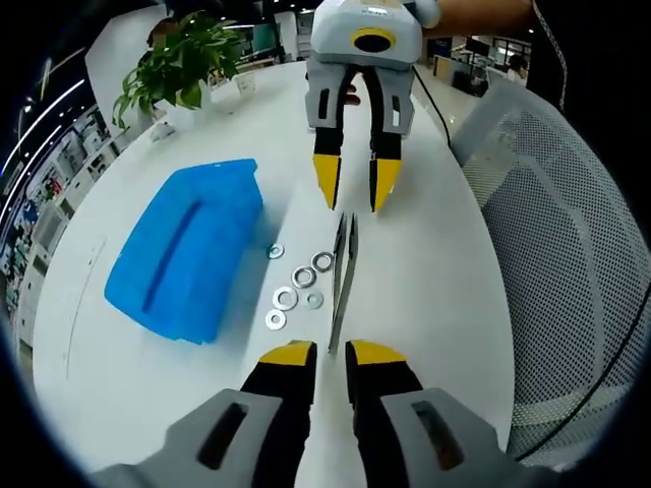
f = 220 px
Q1. Which one's nearer, pixel column 295, row 64 or pixel column 475, row 207?
A) pixel column 475, row 207
B) pixel column 295, row 64
A1. A) pixel column 475, row 207

Q2. How much distance separates the camera from pixel column 327, row 370?
A) 126 mm
B) 88 mm
C) 62 mm
A2. A) 126 mm

Q3. Pixel column 475, row 207 from pixel column 444, row 179, distance?
A) 54 mm
B) 236 mm
C) 492 mm
D) 113 mm
A3. A) 54 mm

Q4. Depth order question: does pixel column 362, row 346 come after pixel column 184, row 179 going away from the camera?
A) Yes
B) No
A4. B) No

Q5. Which of these is closer to the viewer: pixel column 454, row 109 or pixel column 444, row 179?
A) pixel column 454, row 109
B) pixel column 444, row 179
A5. B) pixel column 444, row 179

Q6. Based on this photo, what's the distance between pixel column 327, row 370 and pixel column 295, row 64?
A) 1546 mm
B) 3063 mm
C) 6068 mm
D) 12020 mm
A6. A) 1546 mm

